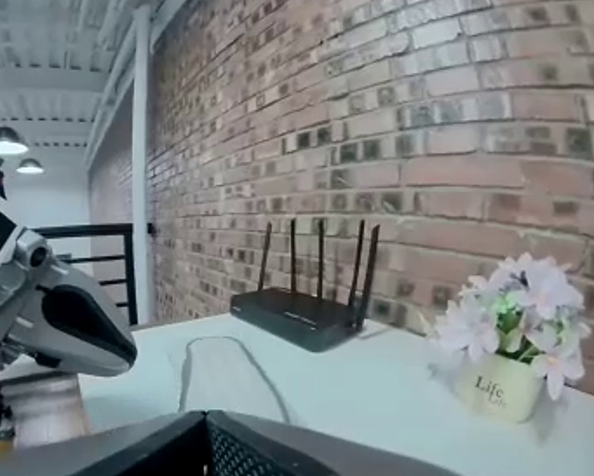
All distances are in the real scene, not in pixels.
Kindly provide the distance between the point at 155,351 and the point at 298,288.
approximately 496 mm

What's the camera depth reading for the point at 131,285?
approximately 1593 mm

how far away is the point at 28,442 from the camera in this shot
approximately 553 mm

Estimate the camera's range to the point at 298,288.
approximately 798 mm

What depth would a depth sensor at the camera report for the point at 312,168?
approximately 766 mm

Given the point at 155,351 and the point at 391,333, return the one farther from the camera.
the point at 391,333

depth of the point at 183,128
approximately 1319 mm

